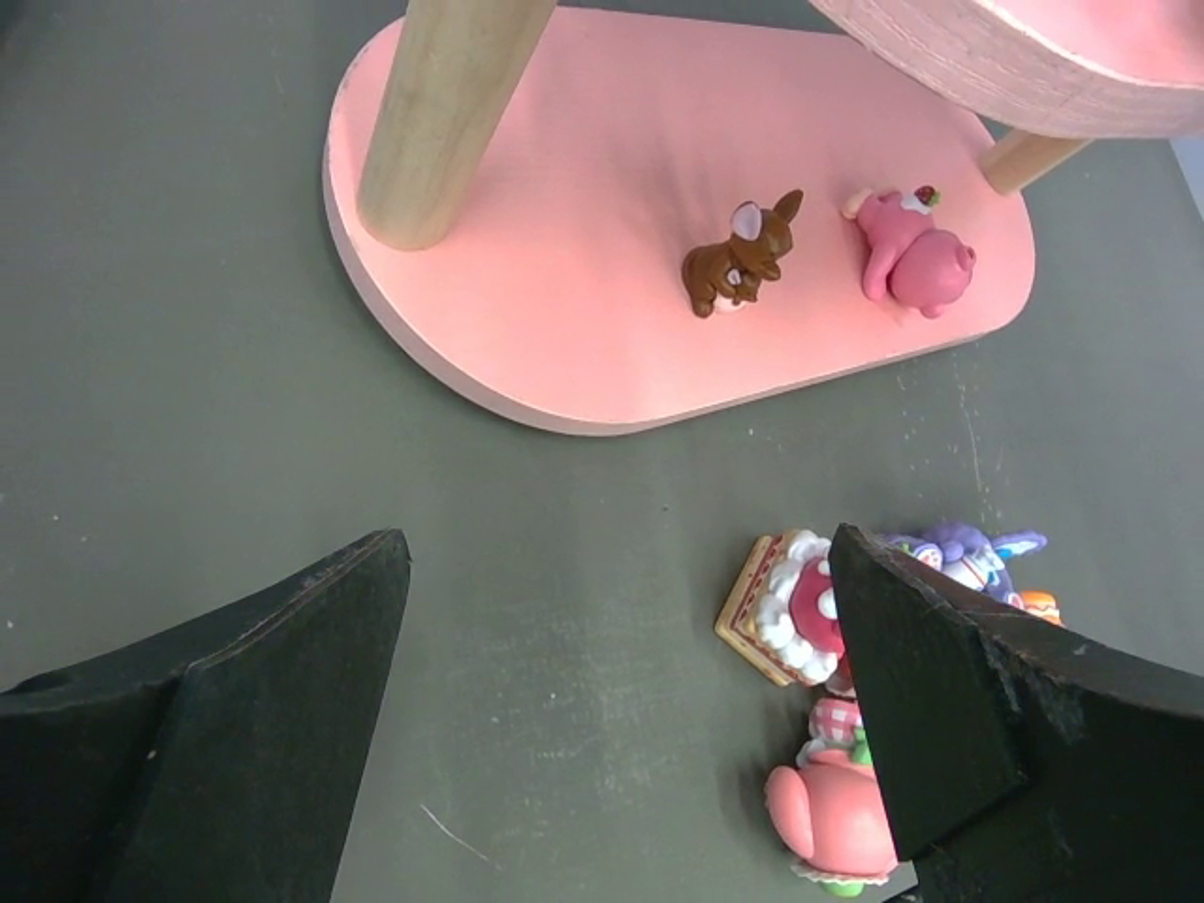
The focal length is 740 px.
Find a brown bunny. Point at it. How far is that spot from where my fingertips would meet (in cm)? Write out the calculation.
Where the fingertips would meet: at (616, 547), depth ≈ 14.9 cm
Brown bunny: at (721, 273), depth ≈ 27.1 cm
Ahead = object depth - fingertip depth = 27.1 - 14.9 = 12.2 cm
Right of the fingertips ≈ 4.0 cm
Down from the fingertips ≈ -8.5 cm
Straight-line distance = sqrt(ahead^2 + right^2 + down^2) = sqrt(12.2^2 + 4.0^2 + (-8.5)^2) = 15.4 cm
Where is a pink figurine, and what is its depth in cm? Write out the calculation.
Position in the image: (922, 262)
Opposite edges: (898, 191), (930, 317)
Span in the image = sqrt((930 - 898)^2 + (317 - 191)^2) = 130 px
Actual span ≈ 5.9 cm
Distance from the camera = focal length * actual span / span in the image = 740 * 5.9 / 130 = 33.6 cm
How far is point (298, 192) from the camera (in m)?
0.253
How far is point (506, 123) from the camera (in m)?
0.268
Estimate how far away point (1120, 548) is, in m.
0.425
